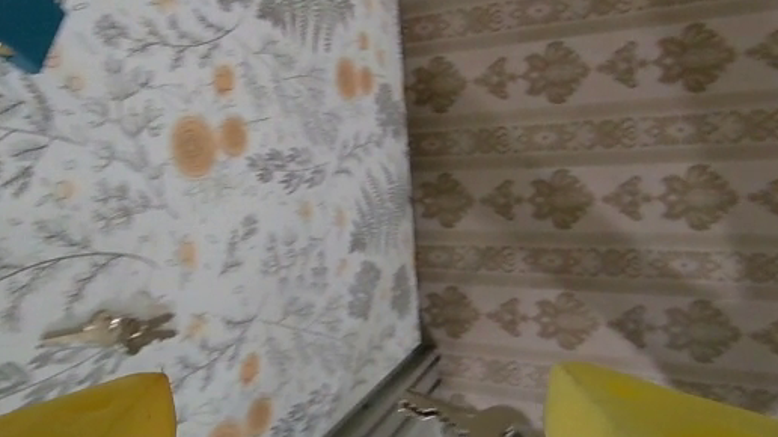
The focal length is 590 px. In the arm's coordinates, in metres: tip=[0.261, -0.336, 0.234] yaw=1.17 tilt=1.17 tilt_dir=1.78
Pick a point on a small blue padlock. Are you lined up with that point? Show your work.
Small blue padlock: at (14, 18)
Spot straight below the gripper: left of the image
Offset right in the image ~ 0.065 m
Offset up in the image ~ 0.124 m
Image right, in the arm's axes = (cos(yaw), sin(yaw)) = (cos(1.17), sin(1.17)) = (0.390, 0.921)
Image up, in the arm's axes = (-sin(yaw), cos(yaw)) = (-0.921, 0.390)
Move = offset right * image right + offset up * image up = 0.065 * (0.390, 0.921) + 0.124 * (-0.921, 0.390) = (-0.089, 0.108) m
Target = tip + move = (0.261, -0.336) + (-0.089, 0.108) = (0.172, -0.228) m
Distance to move = sqrt((-0.089)**2 + 0.108**2) = 0.140 m
Lined up (within 0.02 m)? 0.140 >= 0.02, so no
